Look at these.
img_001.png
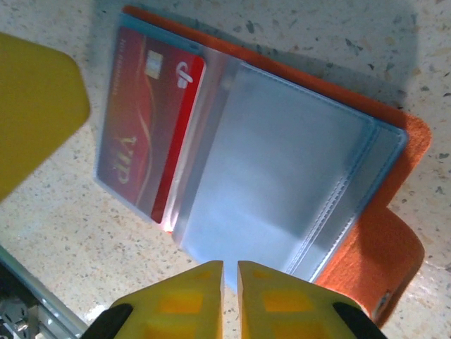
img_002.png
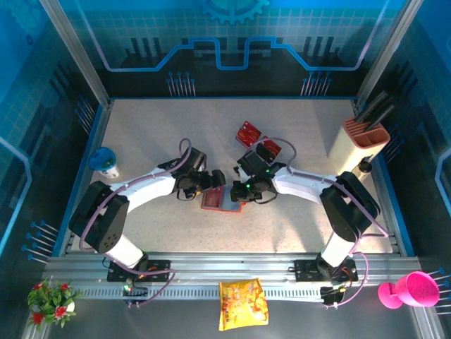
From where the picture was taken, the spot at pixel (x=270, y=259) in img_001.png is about 11.6 cm away.
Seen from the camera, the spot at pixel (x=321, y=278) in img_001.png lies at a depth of 11.1 cm.
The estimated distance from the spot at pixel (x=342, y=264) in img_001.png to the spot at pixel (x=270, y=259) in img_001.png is 2.8 cm.
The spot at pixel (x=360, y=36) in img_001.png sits 9.2 cm from the camera.
